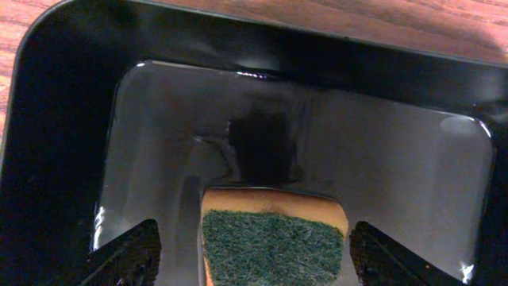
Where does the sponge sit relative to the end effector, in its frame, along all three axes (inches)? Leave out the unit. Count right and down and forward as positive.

[0.3, -0.1, 0.0]

